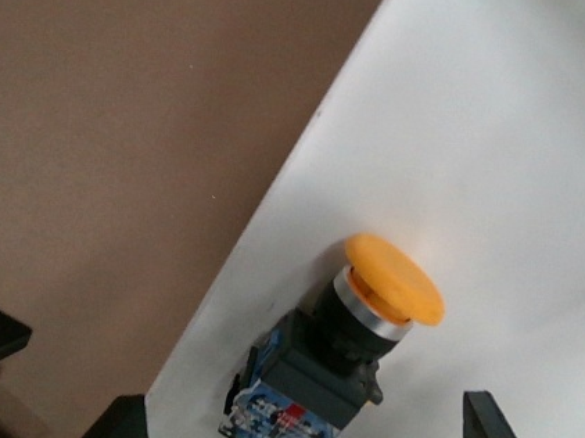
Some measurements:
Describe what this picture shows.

A push-button switch with a rounded orange-yellow cap and a dark body lies on a white surface next to a brown area, with dark gripper parts at the edges of the view.

Which has the larger depth value, point x=319, y=392 or point x=185, y=302?

Point x=185, y=302

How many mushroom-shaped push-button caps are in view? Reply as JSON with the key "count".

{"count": 1}

Camera distance of the point at x=559, y=191, in cm? Round it.

Approximately 18 cm

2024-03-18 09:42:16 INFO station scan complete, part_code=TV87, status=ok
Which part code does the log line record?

TV87

Are the camera and the yellow button at x=358, y=351 less than 11 cm apart? Write 1 for yes and 0 for no.

0

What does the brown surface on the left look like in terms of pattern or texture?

It is mostly plain brown with a few tiny pale specks.

How much distance lies between the point at x=559, y=191 and the yellow button at x=358, y=351, point to point, in cm? Round it.

Approximately 9 cm

